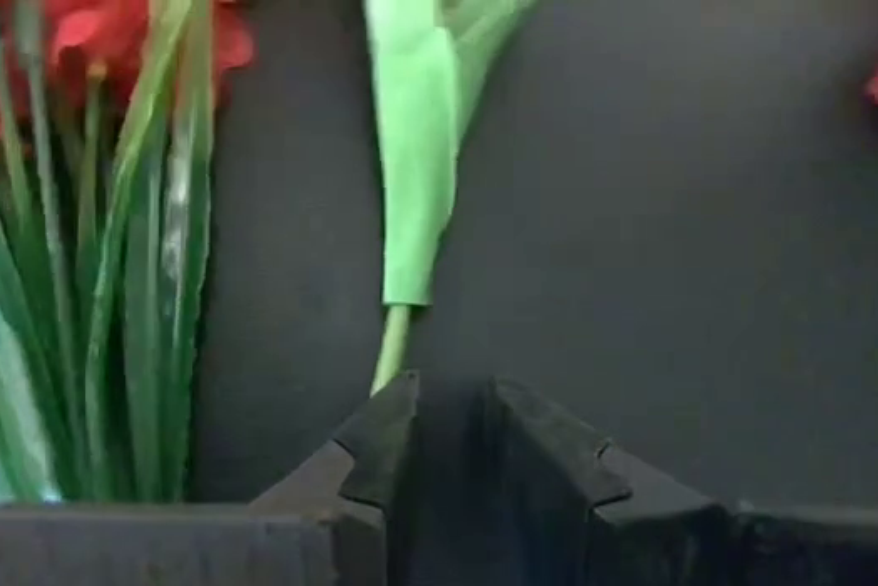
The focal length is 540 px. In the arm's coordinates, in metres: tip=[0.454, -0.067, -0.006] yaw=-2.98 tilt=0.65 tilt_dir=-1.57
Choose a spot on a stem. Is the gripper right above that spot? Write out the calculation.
Stem: at (397, 323)
Going straight down, the gripper lands at: (459, 400)
Offset right in the image ≈ -0.013 m
Offset up in the image ≈ 0.014 m
Image right, in the arm's axes = (cos(yaw), sin(yaw)) = (cos(-2.98), sin(-2.98)) = (-0.987, -0.161)
Image up, in the arm's axes = (-sin(yaw), cos(yaw)) = (0.161, -0.987)
Move = offset right × image right + offset up × image up = -0.013 × (-0.987, -0.161) + 0.014 × (0.161, -0.987) = (0.015, -0.012) m
New position = tip + move = (0.454, -0.067) + (0.015, -0.012) = (0.469, -0.079) m
Length of the move = √(0.015² + (-0.012)²) = 0.019 m
Lined up (within 0.02 m)? 0.019 < 0.02, so yes
